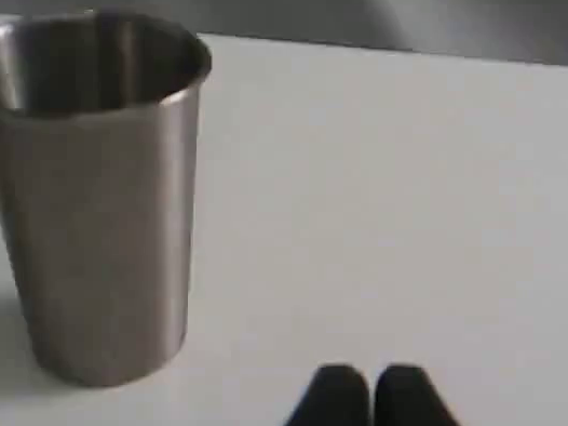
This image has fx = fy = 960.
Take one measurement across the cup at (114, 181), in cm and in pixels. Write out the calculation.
Actual size: about 13.9 cm
Edge pixels: (62, 16), (171, 357)
Size in pixels = sqrt((171 - 62)^2 + (357 - 16)^2) = 358 px
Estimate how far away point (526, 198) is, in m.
0.534
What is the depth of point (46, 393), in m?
0.373
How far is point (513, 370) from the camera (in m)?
0.409
